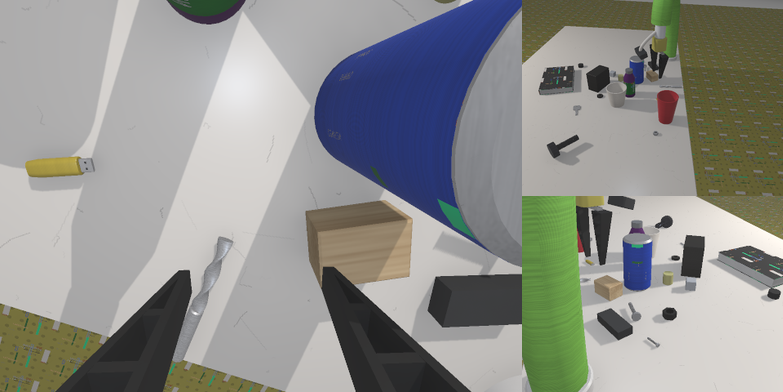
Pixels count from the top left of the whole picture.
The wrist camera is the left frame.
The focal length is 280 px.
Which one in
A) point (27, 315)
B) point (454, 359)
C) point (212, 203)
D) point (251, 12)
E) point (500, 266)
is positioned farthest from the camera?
point (27, 315)

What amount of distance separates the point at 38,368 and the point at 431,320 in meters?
1.312

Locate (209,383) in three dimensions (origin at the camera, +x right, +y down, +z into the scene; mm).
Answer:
(-198, 716, 1064)

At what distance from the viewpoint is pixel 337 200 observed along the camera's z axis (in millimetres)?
184

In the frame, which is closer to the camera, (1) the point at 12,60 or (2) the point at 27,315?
(1) the point at 12,60

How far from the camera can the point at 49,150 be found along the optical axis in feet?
0.534

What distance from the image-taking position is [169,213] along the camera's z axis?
7.07 inches

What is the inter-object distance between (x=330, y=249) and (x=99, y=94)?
155 mm

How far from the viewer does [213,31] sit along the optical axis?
5.85 inches

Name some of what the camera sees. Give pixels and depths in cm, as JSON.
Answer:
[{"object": "plug", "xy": [59, 167], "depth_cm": 15.9}, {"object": "block", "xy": [360, 241], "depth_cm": 15.5}, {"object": "can", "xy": [438, 120], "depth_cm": 5.8}]

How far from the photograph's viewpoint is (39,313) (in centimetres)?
19.7

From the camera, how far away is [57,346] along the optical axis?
96.7cm

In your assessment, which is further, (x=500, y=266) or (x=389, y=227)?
(x=500, y=266)

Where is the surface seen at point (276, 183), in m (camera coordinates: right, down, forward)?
(0.010, -0.008, 0.177)

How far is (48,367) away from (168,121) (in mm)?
1270

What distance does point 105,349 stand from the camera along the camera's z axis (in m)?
0.082

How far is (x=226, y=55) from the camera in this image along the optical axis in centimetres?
15.3

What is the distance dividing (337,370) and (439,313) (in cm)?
9.4
